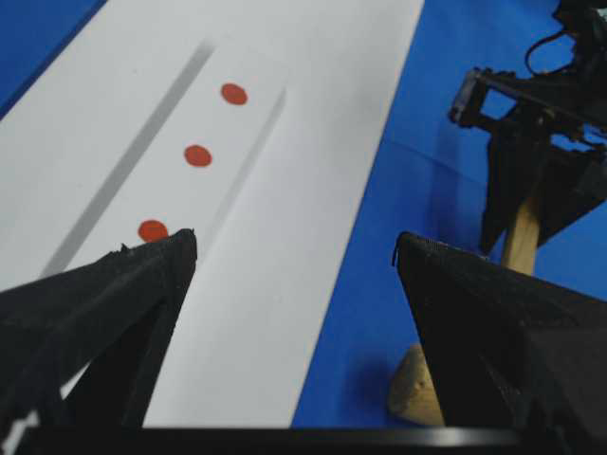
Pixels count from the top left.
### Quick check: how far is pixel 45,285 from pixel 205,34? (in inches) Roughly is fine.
I'd say 15 inches.

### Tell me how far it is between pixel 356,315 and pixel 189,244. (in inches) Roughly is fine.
About 9 inches, straight-line.

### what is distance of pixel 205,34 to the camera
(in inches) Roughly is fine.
Depth: 18 inches.

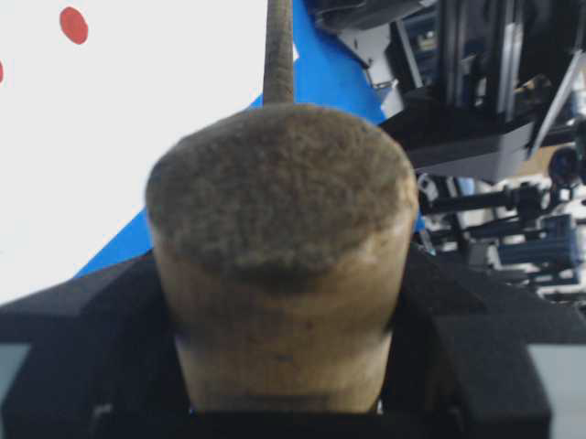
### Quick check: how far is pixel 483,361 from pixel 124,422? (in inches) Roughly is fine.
I'd say 2 inches.

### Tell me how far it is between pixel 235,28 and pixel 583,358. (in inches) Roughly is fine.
About 18 inches, straight-line.

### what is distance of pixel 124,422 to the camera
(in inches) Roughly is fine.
Depth: 3 inches.

